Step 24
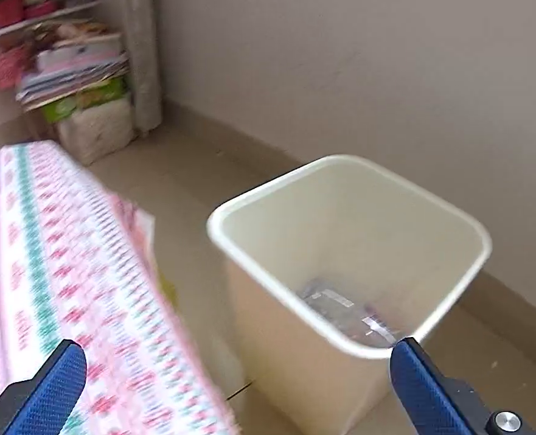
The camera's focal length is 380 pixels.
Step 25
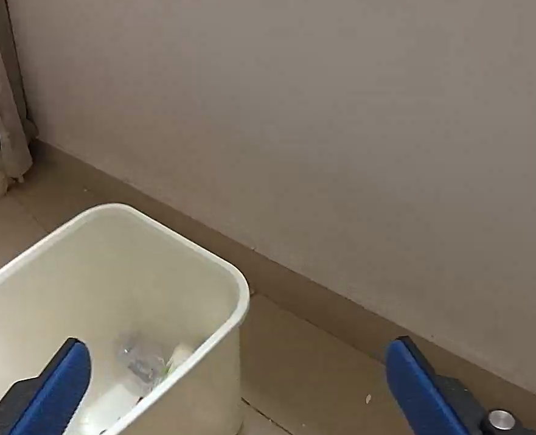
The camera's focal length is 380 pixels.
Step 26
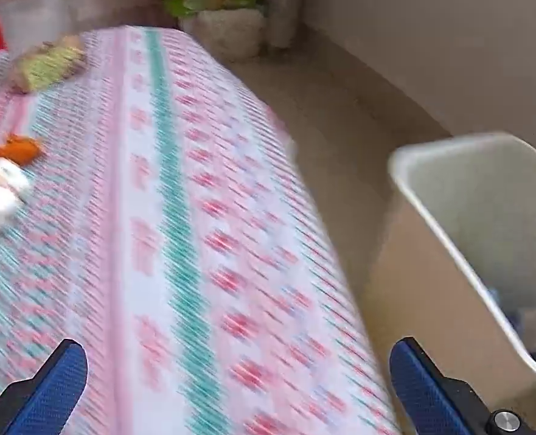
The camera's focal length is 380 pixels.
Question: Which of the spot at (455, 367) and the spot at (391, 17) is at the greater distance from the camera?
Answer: the spot at (391, 17)

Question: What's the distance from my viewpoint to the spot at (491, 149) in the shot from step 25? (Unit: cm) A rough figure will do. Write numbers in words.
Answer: twenty-nine centimetres

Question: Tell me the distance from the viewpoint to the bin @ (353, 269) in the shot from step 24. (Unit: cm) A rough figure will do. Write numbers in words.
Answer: fifty centimetres

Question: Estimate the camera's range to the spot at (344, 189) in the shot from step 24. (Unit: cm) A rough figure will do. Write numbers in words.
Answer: forty-six centimetres

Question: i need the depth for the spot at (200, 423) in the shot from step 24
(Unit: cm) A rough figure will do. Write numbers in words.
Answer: twenty centimetres

